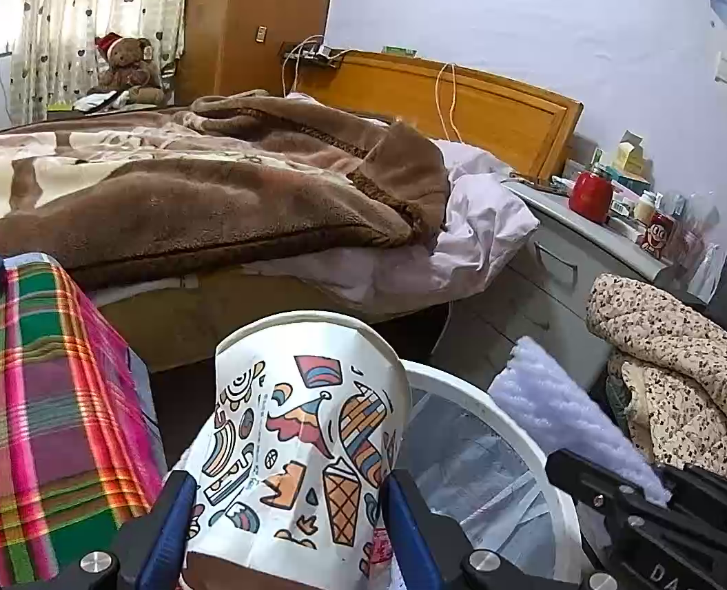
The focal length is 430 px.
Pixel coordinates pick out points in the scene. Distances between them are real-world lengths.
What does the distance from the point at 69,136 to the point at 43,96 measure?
1208 mm

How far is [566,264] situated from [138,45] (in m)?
2.45

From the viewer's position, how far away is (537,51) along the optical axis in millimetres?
1096

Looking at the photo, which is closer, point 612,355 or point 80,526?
point 80,526

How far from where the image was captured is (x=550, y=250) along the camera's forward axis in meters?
0.76

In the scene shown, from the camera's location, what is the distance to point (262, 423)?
0.314ft

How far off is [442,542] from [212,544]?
4.9 centimetres

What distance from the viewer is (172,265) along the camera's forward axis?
22.27 inches

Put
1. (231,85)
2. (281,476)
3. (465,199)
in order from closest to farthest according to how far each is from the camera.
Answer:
(281,476), (465,199), (231,85)

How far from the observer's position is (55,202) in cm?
54.7

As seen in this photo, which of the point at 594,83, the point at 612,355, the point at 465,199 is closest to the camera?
the point at 612,355

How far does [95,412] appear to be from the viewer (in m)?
0.21

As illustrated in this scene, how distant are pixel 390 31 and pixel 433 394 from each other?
5.684 ft

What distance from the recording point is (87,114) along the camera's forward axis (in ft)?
5.21

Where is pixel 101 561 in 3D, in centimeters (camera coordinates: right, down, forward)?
(-5.0, 5.1, 5.9)

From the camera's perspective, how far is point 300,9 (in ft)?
5.80

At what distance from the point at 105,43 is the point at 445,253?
2.38m

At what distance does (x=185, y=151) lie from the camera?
1.00 m

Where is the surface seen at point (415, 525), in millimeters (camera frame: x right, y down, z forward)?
(13, 51, 85)

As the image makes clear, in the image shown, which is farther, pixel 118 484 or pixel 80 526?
pixel 118 484

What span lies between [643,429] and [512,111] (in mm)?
1001

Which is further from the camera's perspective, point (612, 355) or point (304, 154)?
point (304, 154)

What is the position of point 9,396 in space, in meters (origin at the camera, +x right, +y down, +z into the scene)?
(-0.218, 0.055, 0.190)
